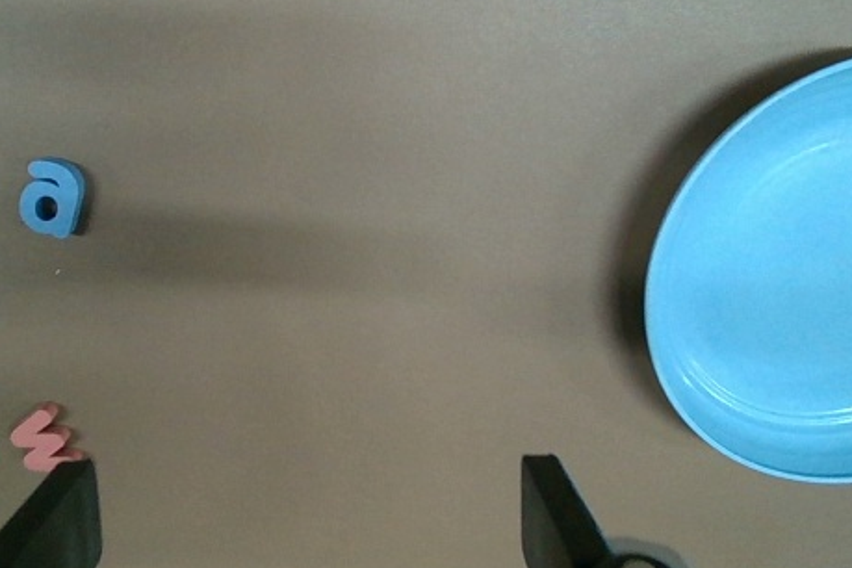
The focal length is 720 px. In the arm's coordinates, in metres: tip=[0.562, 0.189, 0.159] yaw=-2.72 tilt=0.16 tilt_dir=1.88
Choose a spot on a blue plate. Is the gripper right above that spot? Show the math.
Blue plate: pixel (797, 271)
Going straight down, the gripper lands at: (336, 238)
Gap right in the picture ≈ 0.209 m
Gap up in the picture ≈ -0.018 m
Picture right, in the arm's axes = (cos(yaw), sin(yaw)) = (cos(-2.72), sin(-2.72)) = (-0.912, -0.409)
Picture up, in the arm's axes = (-sin(yaw), cos(yaw)) = (0.409, -0.912)
Move = gap right · picture right + gap up · picture up = 0.209 · (-0.912, -0.409) + (-0.018) · (0.409, -0.912) = (-0.198, -0.069) m
New position = tip + move = (0.562, 0.189) + (-0.198, -0.069) = (0.364, 0.120) m
Length of the move = √((-0.198)² + (-0.069)²) = 0.210 m
Lined up (within 0.02 m)? 0.210 ≥ 0.02, so no
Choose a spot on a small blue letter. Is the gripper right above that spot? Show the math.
Small blue letter: pixel (51, 201)
Going straight down, the gripper lands at: (336, 238)
Gap right in the picture ≈ -0.124 m
Gap up in the picture ≈ 0.019 m
Picture right, in the arm's axes = (cos(yaw), sin(yaw)) = (cos(-2.72), sin(-2.72)) = (-0.912, -0.409)
Picture up, in the arm's axes = (-sin(yaw), cos(yaw)) = (0.409, -0.912)
Move = gap right · picture right + gap up · picture up = -0.124 · (-0.912, -0.409) + 0.019 · (0.409, -0.912) = (0.121, 0.033) m
New position = tip + move = (0.562, 0.189) + (0.121, 0.033) = (0.683, 0.222) m
Length of the move = √(0.121² + 0.033²) = 0.125 m
Lined up (within 0.02 m)? 0.125 ≥ 0.02, so no
